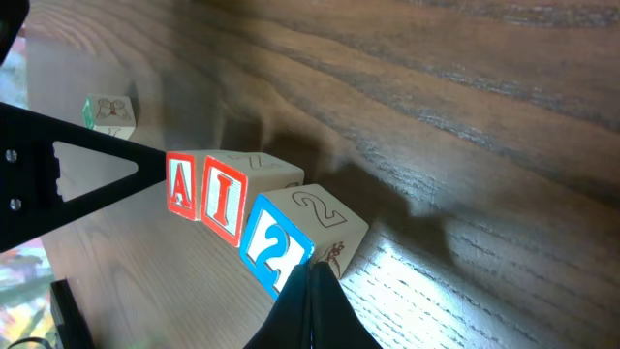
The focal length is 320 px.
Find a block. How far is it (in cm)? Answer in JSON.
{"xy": [304, 228], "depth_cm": 9.5}
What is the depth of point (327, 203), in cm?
11.5
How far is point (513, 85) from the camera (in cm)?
8.1
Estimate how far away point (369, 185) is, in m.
0.11
